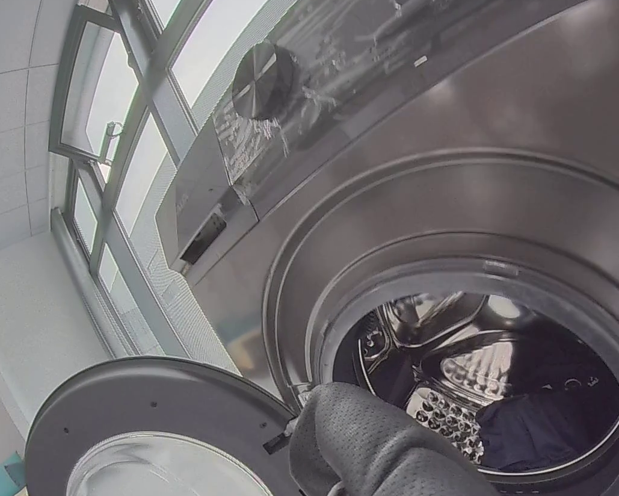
[request] Say which is more distant from the camera: pixel x=521, y=434 or pixel x=190, y=50.
[reply] pixel x=190, y=50
[request] What margin of depth does pixel x=181, y=141 have over pixel x=284, y=477 in centimetres? Leave out the unit.
[reply] 118.8
[request] Please report the distance between the lens and pixel x=560, y=147. I need it in centimetres. Leave out the unit.
[reply] 12.8
[request] How much distance lies between pixel x=521, y=434 and pixel x=181, y=141, point to point in centimetres? Leave out the unit.
[reply] 167.6
[request] What distance separates pixel x=115, y=370 from the camera in centimetres? Leave out the unit.
[reply] 31.7
